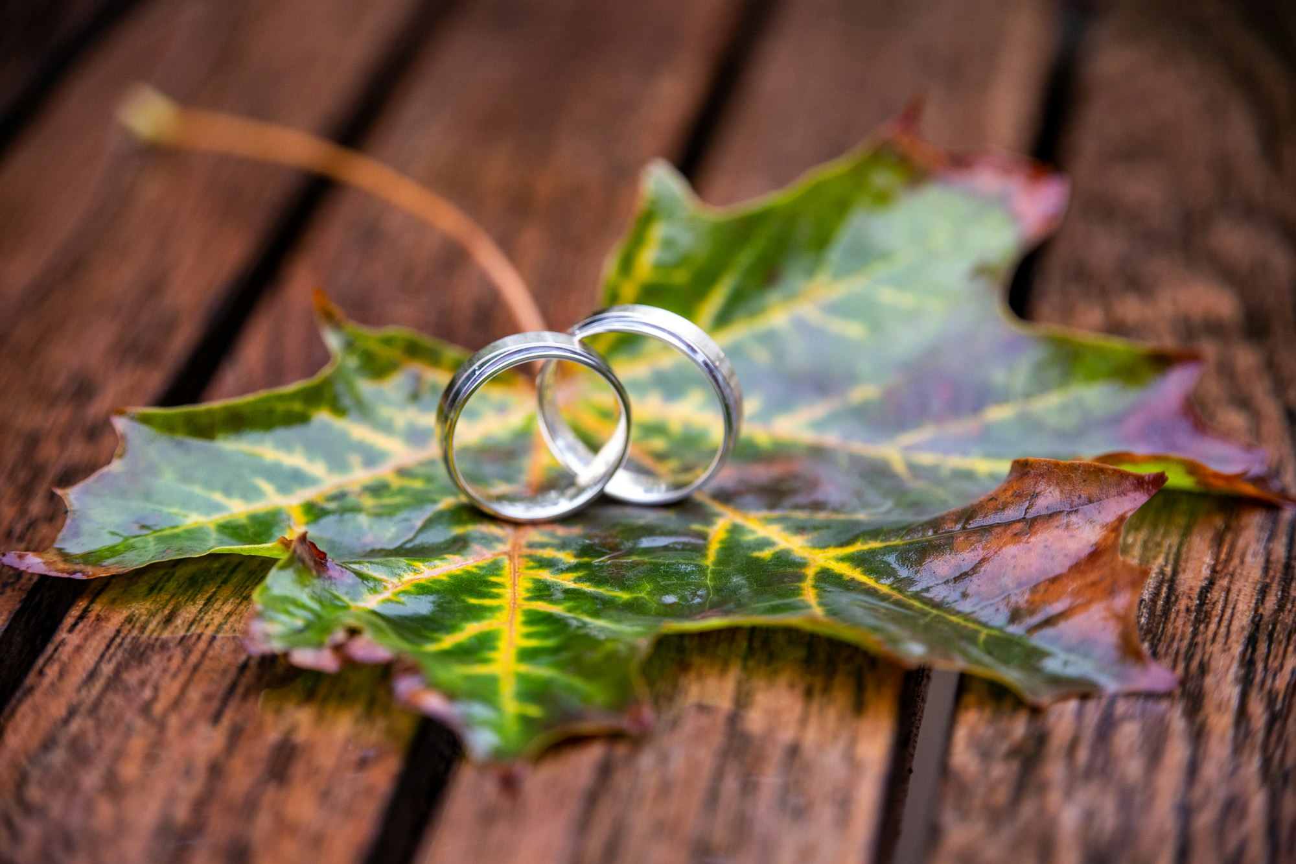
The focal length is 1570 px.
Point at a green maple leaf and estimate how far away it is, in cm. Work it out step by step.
Pixel: (776, 529)
Edges: (5, 557), (1257, 457)
Apparent span = √((1257 - 5)² + (557 - 457)²) = 1256 px
True span ≈ 13.5 cm
Depth = focal length × true span / apparent span = 1570 × 13.5 / 1256 = 16.9 cm
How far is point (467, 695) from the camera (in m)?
0.141
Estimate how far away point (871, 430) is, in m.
0.181
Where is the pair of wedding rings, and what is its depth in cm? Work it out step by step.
Pixel: (566, 439)
Edges: (442, 449), (735, 376)
Apparent span = √((735 - 442)² + (449 - 376)²) = 302 px
True span ≈ 3.3 cm
Depth = focal length × true span / apparent span = 1570 × 3.3 / 302 = 17.2 cm
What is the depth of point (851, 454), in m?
0.179
